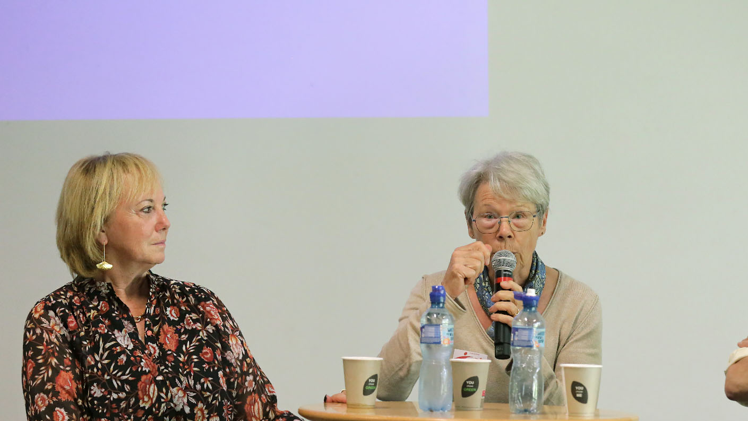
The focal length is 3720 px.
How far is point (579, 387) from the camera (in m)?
7.04
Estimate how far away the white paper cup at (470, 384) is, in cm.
706.8
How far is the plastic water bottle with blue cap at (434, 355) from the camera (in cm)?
714.6
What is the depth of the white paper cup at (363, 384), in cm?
710.6
